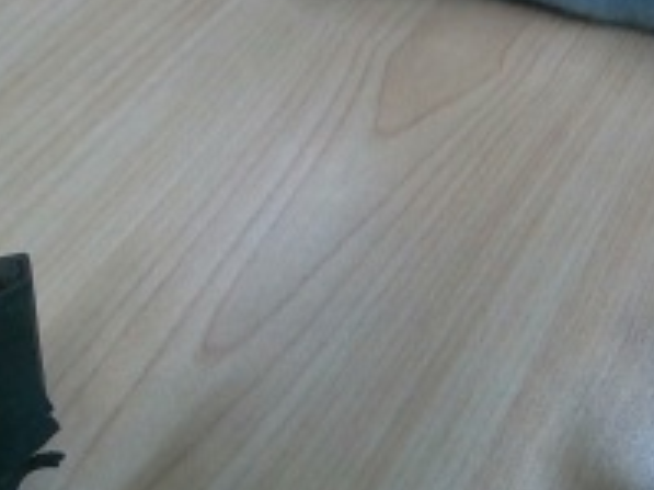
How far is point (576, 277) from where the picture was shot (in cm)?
12.9

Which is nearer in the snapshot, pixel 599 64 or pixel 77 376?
pixel 77 376

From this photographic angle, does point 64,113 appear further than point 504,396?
Yes

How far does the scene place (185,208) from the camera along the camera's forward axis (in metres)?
0.139

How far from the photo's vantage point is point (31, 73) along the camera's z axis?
0.537 feet

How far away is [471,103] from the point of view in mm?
155

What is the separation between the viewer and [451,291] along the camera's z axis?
12.8 centimetres

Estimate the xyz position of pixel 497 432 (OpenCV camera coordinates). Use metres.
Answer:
(0.027, 0.030, 0.112)

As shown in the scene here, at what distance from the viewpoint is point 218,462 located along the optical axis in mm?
110

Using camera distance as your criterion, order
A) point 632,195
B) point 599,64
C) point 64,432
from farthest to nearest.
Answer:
1. point 599,64
2. point 632,195
3. point 64,432

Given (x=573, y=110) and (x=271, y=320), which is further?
(x=573, y=110)

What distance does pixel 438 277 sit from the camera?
12.9cm

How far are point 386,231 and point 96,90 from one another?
7.5cm

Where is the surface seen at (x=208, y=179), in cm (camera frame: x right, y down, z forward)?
(-2.4, -1.3, 14.4)

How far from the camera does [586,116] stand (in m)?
0.152

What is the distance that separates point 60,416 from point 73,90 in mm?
78

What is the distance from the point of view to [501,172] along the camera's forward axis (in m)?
0.143

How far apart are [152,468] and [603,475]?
0.227ft

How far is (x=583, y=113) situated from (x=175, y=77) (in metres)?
0.089

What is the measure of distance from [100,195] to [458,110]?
0.077 m

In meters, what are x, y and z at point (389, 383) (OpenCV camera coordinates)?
(0.010, 0.023, 0.118)

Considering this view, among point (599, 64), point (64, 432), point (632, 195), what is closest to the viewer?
point (64, 432)
